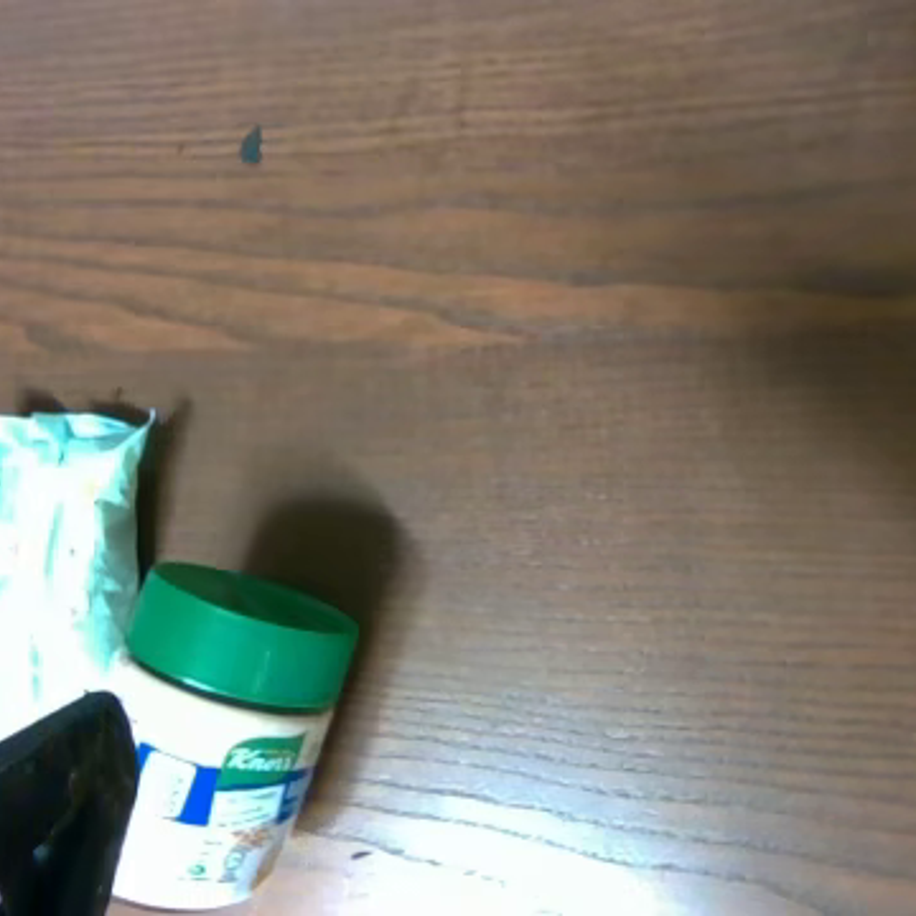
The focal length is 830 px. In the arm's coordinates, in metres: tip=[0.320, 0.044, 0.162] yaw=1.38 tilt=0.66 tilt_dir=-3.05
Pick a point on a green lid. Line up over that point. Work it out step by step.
Green lid: at (232, 634)
Spot straight below the gripper: (653, 673)
Gap right in the image ≈ -0.108 m
Gap up in the image ≈ 0.013 m
Image right, in the arm's axes = (cos(yaw), sin(yaw)) = (cos(1.38), sin(1.38)) = (0.190, 0.982)
Image up, in the arm's axes = (-sin(yaw), cos(yaw)) = (-0.982, 0.190)
Move = gap right * image right + gap up * image up = -0.108 * (0.190, 0.982) + 0.013 * (-0.982, 0.190) = (-0.033, -0.104) m
New position = tip + move = (0.320, 0.044) + (-0.033, -0.104) = (0.287, -0.060) m
Length of the move = sqrt((-0.033)^2 + (-0.104)^2) = 0.109 m
Lined up already (within 0.02 m)? 0.109 >= 0.02, so no
